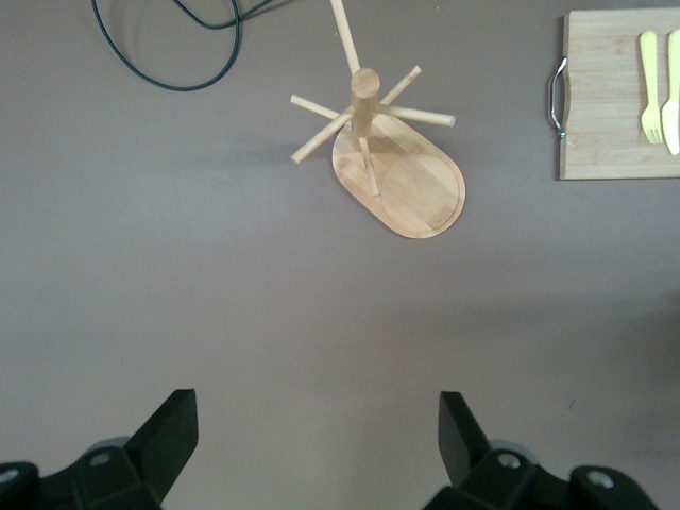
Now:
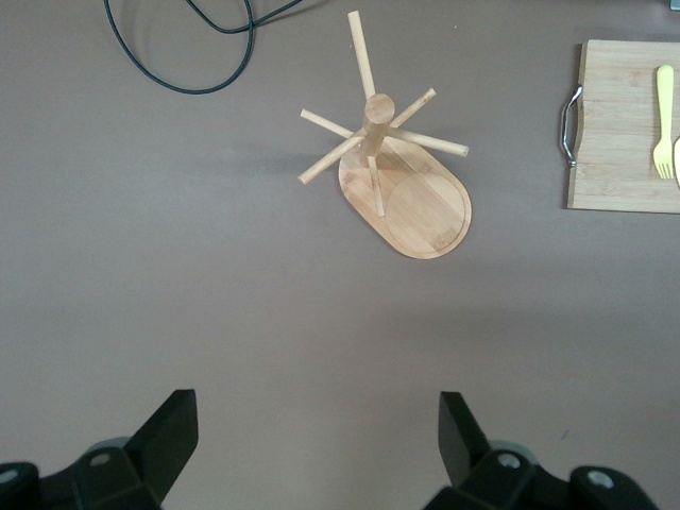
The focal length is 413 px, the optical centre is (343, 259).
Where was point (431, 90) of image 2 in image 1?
[417, 68]
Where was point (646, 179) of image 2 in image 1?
[636, 145]
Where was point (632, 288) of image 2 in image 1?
[629, 254]
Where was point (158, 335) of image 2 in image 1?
[166, 329]
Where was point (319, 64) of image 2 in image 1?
[306, 53]
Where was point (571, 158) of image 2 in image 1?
[560, 130]
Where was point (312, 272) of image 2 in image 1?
[313, 258]
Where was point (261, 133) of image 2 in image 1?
[254, 125]
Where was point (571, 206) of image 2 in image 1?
[563, 177]
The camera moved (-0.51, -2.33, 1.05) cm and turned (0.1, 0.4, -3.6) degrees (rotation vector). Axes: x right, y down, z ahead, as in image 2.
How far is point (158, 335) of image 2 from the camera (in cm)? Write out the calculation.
In image 1: (166, 329)
Lens distortion: small
With the camera's turn undone = (166, 329) rotated by (-0.1, -0.4, 3.6) degrees = (158, 319)
Disparity in y = 319 - 335 = -16 px
Pixels from centre = 319 - 259 = 60 px
Depth = (focal length * move down - pixels from centre * move ahead) / disparity = (413 * (-2.33) - 60 * 1.05) / (-16) = (-962.29 - 63) / (-16) = -1025.29 / (-16) = 64.1 cm
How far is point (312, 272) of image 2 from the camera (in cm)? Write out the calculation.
In image 1: (313, 258)
Lens distortion: small
With the camera's turn undone = (313, 258) rotated by (-0.1, -0.4, 3.6) degrees = (310, 257)
Disparity in y = 257 - 272 = -15 px
Pixels from centre = 257 - 259 = -2 px
Depth = (focal length * move down - pixels from centre * move ahead) / disparity = (413 * (-2.33) - (-2) * 1.05) / (-15) = (-962.29 - (-2.1)) / (-15) = -960.19 / (-15) = 64.0 cm
